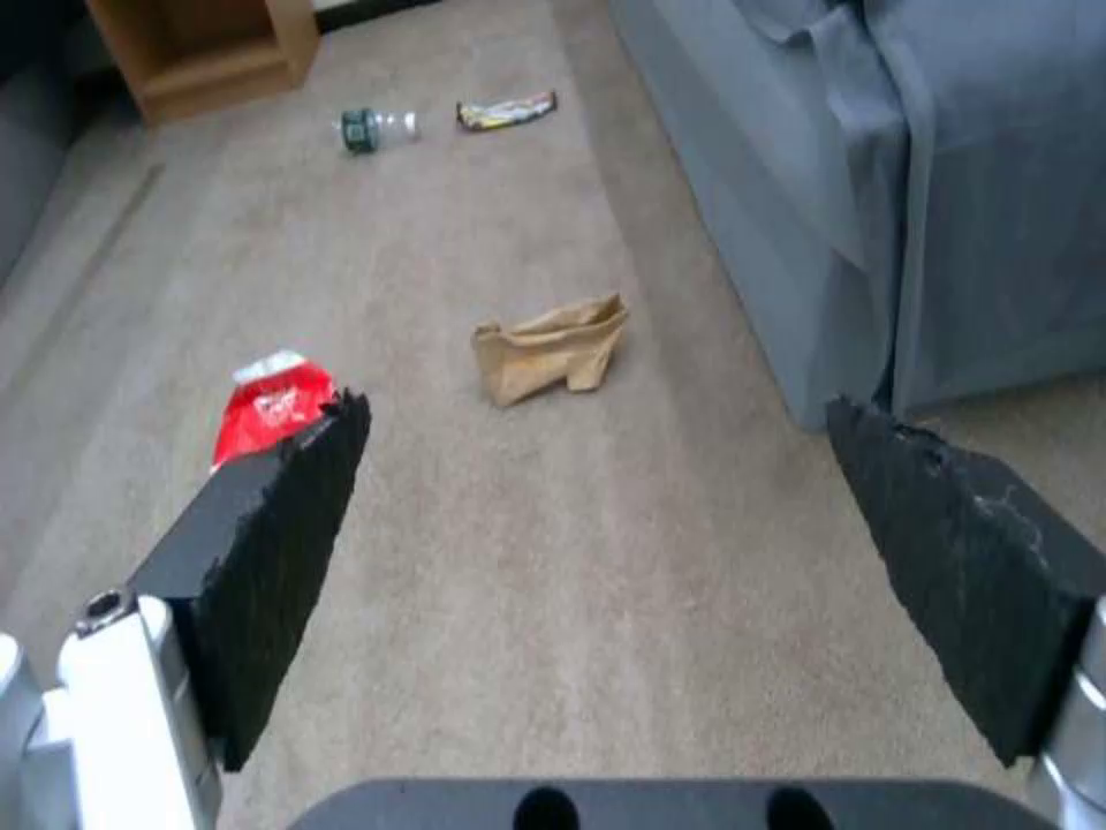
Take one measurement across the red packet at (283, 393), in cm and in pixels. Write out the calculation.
True size ~ 13.9 cm
Endpoints: (220, 425), (327, 372)
Apparent size = sqrt((327 - 220)**2 + (425 - 372)**2) = 119 px
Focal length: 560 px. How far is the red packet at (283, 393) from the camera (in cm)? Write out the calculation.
Depth = focal length * true size / apparent size = 560 * 13.9 / 119 = 65.4 cm
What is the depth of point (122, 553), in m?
0.64
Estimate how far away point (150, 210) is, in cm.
115.4
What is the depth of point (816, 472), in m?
0.57
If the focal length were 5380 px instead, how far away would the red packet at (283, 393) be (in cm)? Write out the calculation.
Depth = focal length * true size / apparent size = 5380 * 13.9 / 119 = 628.4 cm
